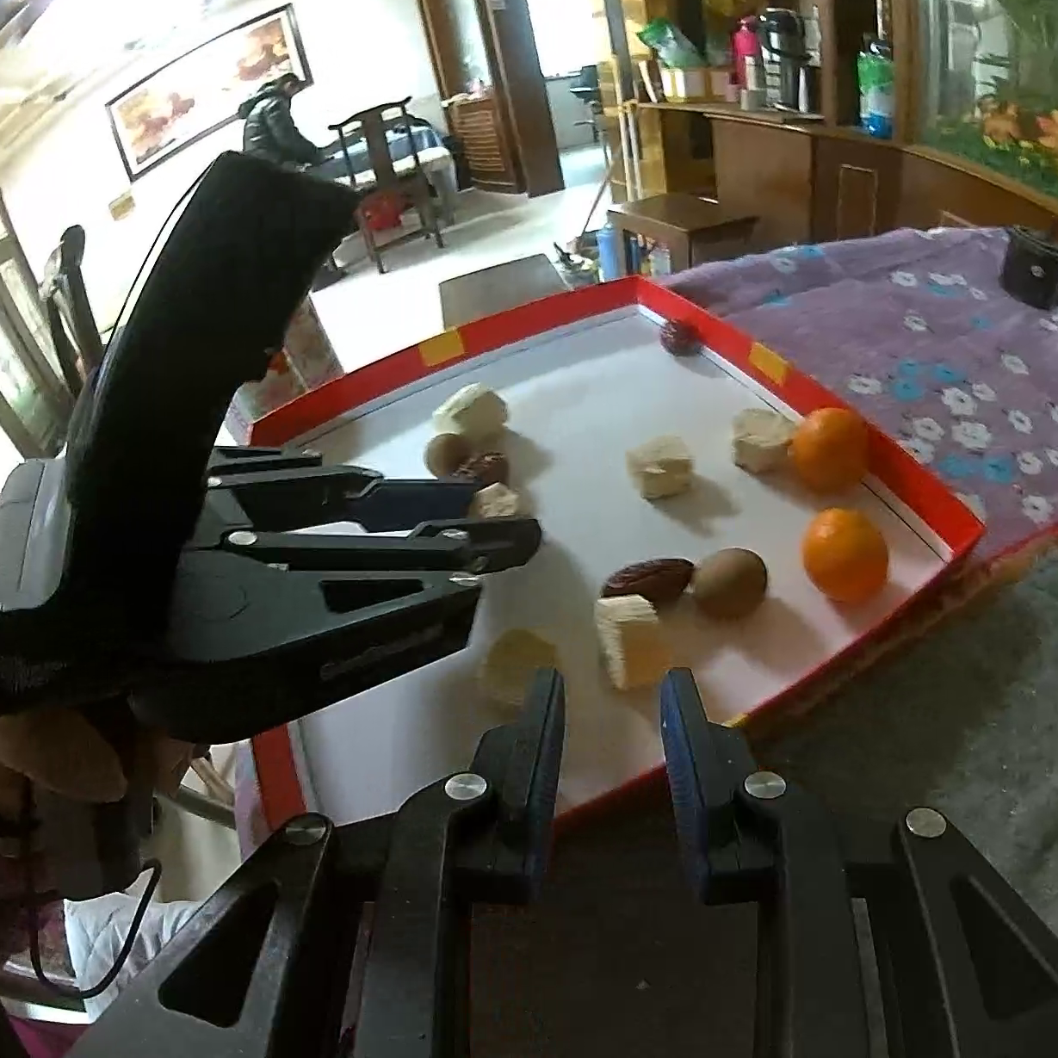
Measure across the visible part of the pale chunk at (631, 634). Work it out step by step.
Physical size ≈ 2.8 cm
Edges: (623, 596), (644, 687)
Apparent size = √((644 − 623)² + (687 − 596)²) = 93 px
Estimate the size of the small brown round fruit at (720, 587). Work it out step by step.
Physical size ≈ 2.6 cm
Edges: (693, 599), (765, 568)
Apparent size = √((765 − 693)² + (599 − 568)²) = 78 px
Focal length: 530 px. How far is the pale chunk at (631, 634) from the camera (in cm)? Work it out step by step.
Depth = focal length × physical size ÷ apparent size = 530 × 2.8 ÷ 93 = 16.0 cm
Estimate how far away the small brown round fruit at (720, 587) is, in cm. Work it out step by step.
Depth = focal length × physical size ÷ apparent size = 530 × 2.6 ÷ 78 = 17.7 cm
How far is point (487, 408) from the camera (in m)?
0.234
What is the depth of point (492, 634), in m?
0.186
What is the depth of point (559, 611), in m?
0.189
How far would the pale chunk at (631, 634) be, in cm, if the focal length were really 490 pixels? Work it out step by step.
Depth = focal length × physical size ÷ apparent size = 490 × 2.8 ÷ 93 = 14.8 cm
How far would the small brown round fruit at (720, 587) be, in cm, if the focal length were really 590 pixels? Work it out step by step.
Depth = focal length × physical size ÷ apparent size = 590 × 2.6 ÷ 78 = 19.7 cm
